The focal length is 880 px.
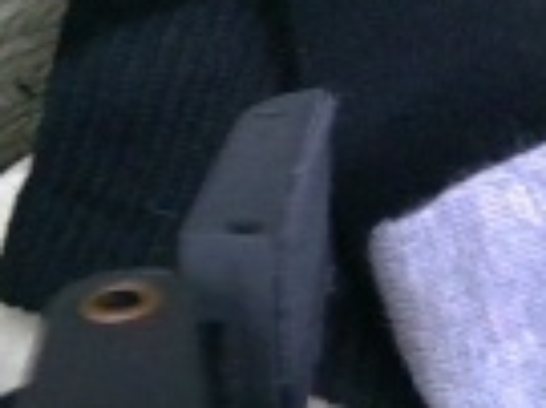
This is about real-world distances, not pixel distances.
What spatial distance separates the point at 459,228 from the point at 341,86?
0.026m

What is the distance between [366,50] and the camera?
12.4cm

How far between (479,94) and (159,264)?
0.173 feet

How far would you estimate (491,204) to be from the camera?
107 mm

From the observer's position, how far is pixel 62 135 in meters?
0.137

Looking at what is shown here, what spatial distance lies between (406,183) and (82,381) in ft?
0.189

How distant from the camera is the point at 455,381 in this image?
0.113 m

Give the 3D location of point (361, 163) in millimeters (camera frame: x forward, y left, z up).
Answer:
(116, -12, 5)

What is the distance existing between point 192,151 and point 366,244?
1.40 inches

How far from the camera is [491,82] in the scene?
129mm

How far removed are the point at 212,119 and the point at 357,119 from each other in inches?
0.86

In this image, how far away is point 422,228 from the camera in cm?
10.7

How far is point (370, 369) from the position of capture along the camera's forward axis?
0.115 metres

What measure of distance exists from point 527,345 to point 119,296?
5.5cm

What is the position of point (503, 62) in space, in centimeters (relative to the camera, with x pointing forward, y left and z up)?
(13.1, -3.6, 2.2)

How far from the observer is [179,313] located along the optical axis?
0.075 meters

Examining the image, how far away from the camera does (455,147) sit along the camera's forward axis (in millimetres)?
125

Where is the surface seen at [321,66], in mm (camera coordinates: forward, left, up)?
(123, -7, 19)
